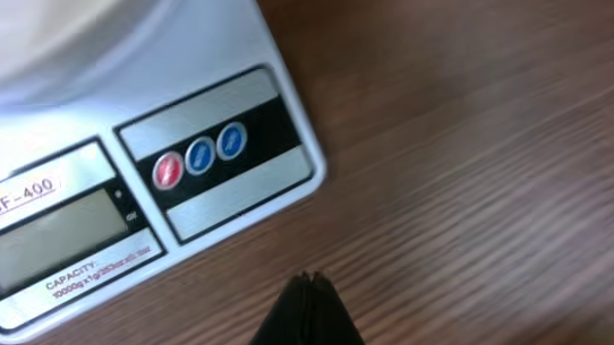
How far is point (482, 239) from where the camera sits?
0.215m

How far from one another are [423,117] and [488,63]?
0.173 feet

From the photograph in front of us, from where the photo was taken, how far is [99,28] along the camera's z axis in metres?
0.124

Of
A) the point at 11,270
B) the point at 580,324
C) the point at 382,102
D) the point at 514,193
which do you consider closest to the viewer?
the point at 11,270

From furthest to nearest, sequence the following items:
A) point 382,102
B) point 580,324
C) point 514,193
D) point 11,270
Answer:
point 580,324 > point 514,193 > point 382,102 > point 11,270

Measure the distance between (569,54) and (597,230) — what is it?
11.6 cm

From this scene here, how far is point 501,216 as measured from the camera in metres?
0.218

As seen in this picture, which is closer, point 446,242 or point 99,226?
point 99,226

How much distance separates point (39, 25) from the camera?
0.392 ft

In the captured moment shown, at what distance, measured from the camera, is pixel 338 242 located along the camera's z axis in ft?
0.637

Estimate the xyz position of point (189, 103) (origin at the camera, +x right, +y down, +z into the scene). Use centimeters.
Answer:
(-4.8, -2.8, 15.0)

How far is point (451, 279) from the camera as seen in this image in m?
0.213

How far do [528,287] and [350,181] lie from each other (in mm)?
138

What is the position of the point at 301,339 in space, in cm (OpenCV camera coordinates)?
(-0.1, 3.2, 7.1)

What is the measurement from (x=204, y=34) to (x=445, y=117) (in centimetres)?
13.4

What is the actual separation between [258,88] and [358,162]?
67 mm

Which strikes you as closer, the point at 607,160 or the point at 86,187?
the point at 86,187

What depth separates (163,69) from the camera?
0.146 m

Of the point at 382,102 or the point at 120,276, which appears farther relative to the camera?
the point at 382,102

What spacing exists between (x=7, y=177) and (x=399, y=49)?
0.601 feet

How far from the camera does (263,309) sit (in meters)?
0.187

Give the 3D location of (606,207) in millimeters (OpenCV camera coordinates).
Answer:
(199, 23, 237)

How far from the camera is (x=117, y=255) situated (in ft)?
0.501
